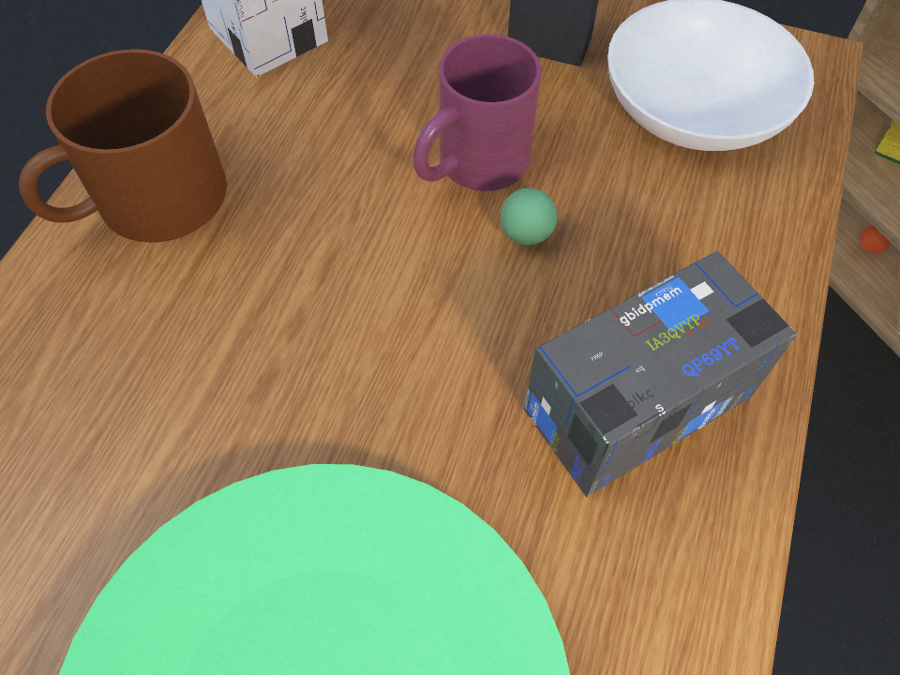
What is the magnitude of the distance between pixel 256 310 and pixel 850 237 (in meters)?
1.464

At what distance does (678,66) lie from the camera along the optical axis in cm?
64.9

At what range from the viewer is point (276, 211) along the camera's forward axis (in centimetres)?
57.9

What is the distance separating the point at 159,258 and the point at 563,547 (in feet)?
1.080

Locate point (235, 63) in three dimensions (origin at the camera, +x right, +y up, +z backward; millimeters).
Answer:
(-172, 221, -655)

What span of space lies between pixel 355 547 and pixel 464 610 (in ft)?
0.226

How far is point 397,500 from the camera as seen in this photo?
0.450 metres

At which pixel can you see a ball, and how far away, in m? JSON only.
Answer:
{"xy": [529, 217], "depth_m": 0.534}

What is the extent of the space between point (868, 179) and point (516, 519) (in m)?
1.300

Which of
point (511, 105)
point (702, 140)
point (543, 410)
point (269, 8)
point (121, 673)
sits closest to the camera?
point (121, 673)

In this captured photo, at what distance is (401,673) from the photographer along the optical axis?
16.54 inches

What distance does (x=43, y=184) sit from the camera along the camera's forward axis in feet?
5.673

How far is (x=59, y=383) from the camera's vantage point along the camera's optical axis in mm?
508

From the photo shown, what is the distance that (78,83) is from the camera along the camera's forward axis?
0.531m

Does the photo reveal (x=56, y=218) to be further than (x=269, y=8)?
No

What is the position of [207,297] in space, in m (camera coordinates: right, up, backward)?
(-0.161, 0.026, -0.541)

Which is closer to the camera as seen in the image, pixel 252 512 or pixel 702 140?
pixel 252 512

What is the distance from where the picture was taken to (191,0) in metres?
2.033
